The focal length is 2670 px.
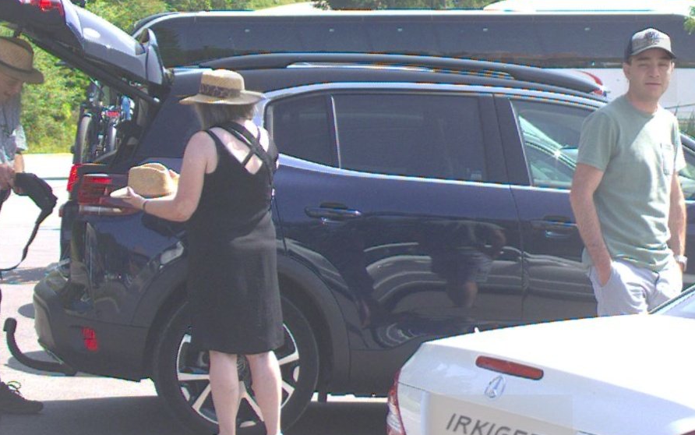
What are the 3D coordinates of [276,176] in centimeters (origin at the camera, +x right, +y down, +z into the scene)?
(-28, -16, 1054)

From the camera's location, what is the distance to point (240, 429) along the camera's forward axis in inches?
417

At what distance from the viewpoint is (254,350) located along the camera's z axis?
10592mm

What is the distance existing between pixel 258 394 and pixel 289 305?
44cm

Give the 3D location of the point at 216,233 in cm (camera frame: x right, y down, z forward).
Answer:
(-51, 6, 1055)

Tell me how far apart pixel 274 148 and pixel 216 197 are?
30 centimetres

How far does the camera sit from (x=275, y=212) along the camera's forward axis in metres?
10.6

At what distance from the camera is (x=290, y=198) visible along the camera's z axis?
1065 cm

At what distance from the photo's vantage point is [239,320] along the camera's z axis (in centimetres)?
1056

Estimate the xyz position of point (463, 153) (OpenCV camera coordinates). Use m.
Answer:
(0.54, -0.29, 12.38)

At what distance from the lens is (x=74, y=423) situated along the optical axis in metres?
12.1

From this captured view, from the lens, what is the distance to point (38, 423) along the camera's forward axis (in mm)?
12127

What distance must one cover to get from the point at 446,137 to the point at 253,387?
2.34 m

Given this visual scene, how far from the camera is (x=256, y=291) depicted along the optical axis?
34.7ft

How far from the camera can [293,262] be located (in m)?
10.6
